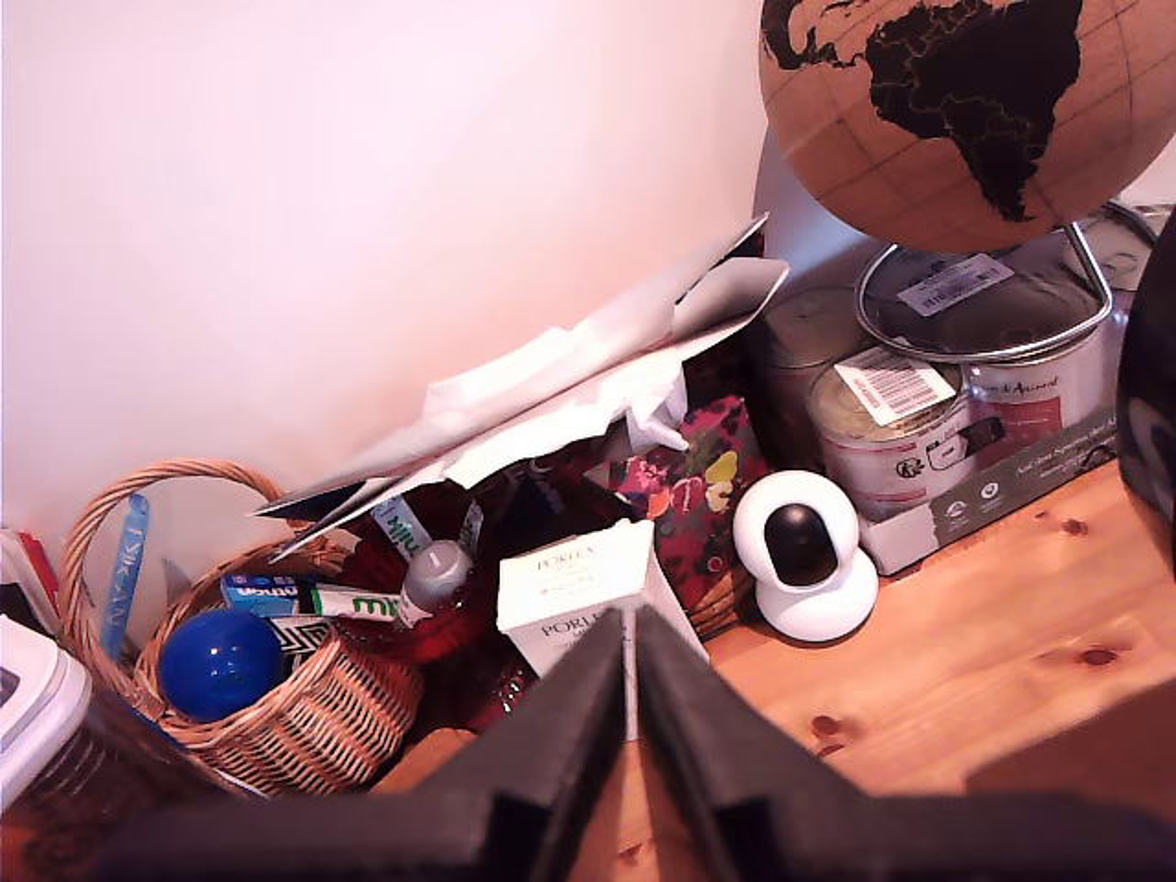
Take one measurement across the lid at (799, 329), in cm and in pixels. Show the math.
Actual span ≈ 6.8 cm
Endpoints: (768, 338), (855, 315)
Apparent span = √((855 - 768)² + (338 - 315)²) = 90 px
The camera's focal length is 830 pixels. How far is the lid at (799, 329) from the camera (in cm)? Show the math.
Depth = focal length · actual span / apparent span = 830 · 6.8 / 90 = 62.7 cm
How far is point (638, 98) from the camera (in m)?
0.583
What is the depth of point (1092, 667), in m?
0.514
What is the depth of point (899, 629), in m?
0.584
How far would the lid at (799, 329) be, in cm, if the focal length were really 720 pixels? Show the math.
Depth = focal length · actual span / apparent span = 720 · 6.8 / 90 = 54.4 cm
